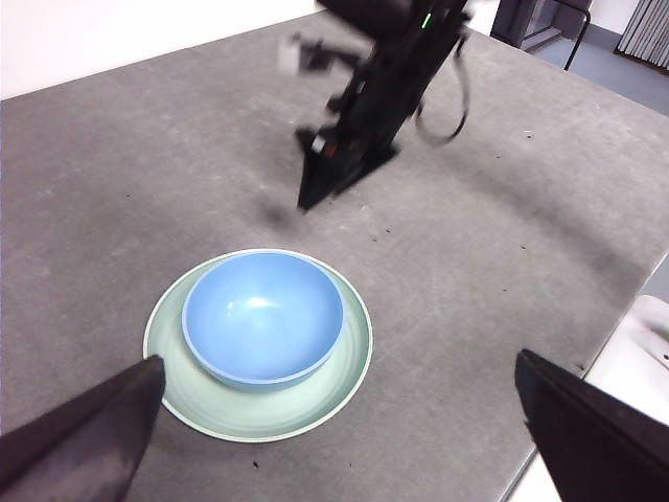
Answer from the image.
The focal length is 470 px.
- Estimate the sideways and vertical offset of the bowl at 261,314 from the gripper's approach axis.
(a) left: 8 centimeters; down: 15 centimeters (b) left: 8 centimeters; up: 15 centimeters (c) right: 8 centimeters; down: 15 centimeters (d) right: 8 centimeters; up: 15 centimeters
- a
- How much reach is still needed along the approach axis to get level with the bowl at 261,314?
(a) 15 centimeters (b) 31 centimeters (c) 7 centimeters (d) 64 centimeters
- b
